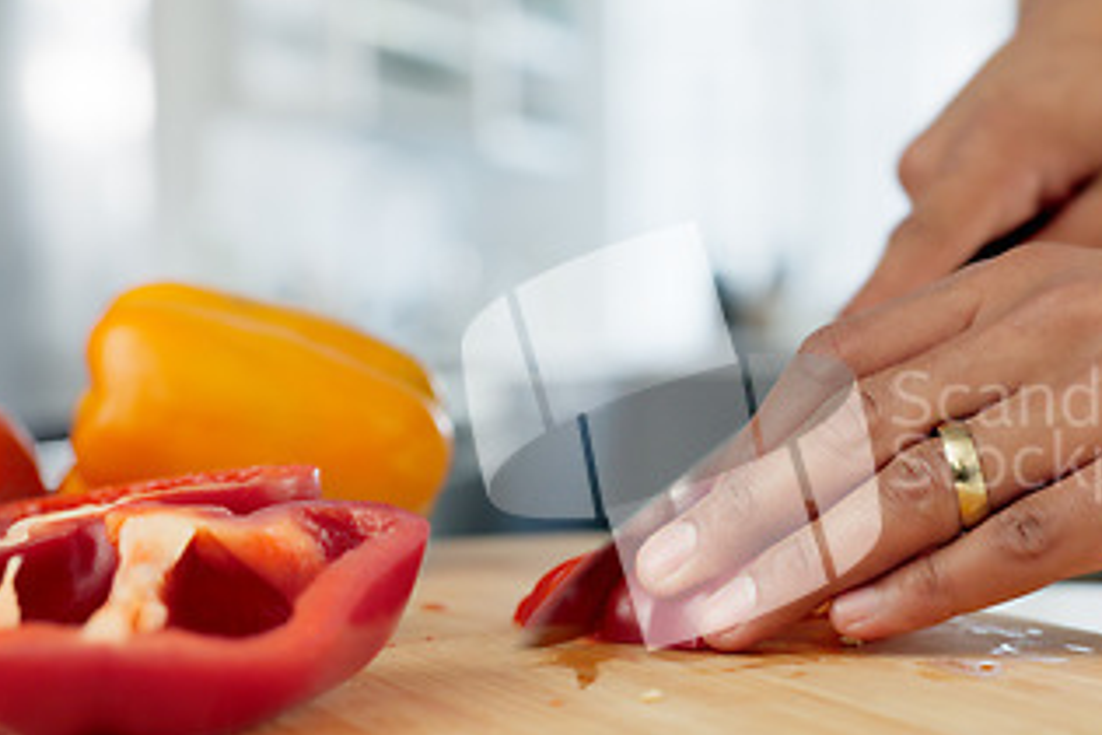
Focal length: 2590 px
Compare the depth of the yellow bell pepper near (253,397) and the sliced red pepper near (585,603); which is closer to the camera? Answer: the sliced red pepper
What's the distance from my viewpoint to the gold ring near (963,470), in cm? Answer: around 52.4 cm
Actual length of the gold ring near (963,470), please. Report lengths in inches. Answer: around 0.8 in
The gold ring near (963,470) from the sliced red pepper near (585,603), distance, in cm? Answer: around 9.2 cm
